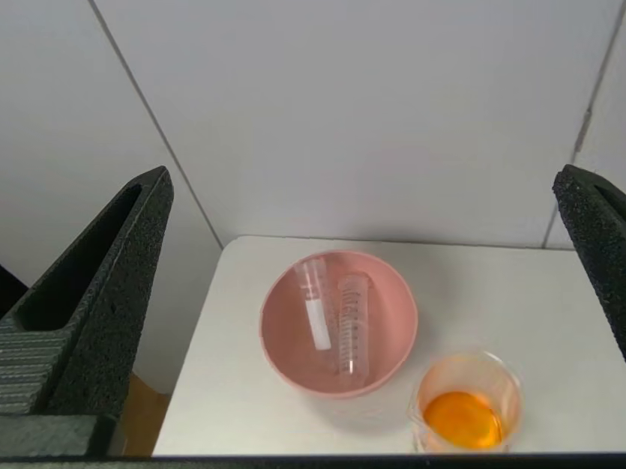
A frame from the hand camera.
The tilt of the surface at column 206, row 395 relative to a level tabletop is 0 deg.
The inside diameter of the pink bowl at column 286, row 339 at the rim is 14 cm.
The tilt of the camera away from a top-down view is 36 deg.
